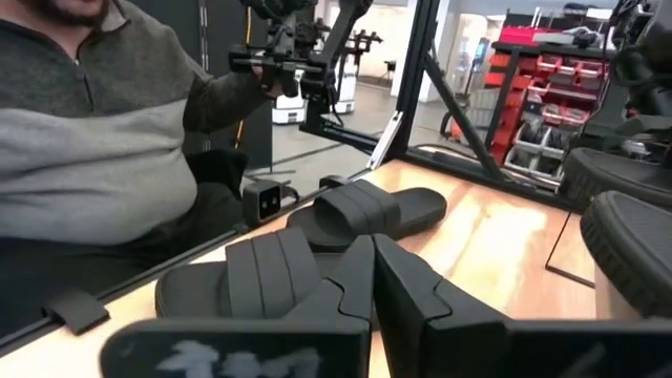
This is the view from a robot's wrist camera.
From the look of it, the surface at (x=501, y=267) is 41.3 cm from the camera.
Along the camera's viewing axis, the surface at (x=634, y=150) is 39.1 cm out.
Comparing the surface at (x=230, y=285) and the surface at (x=320, y=80), the more distant object is the surface at (x=320, y=80).
From the lens, the surface at (x=507, y=28) is about 211.8 cm away.
Looking through the camera, the surface at (x=513, y=62) is about 208.9 cm away.
In the real scene, the surface at (x=230, y=285) and the surface at (x=501, y=267) are separated by 32.3 cm, point to point.
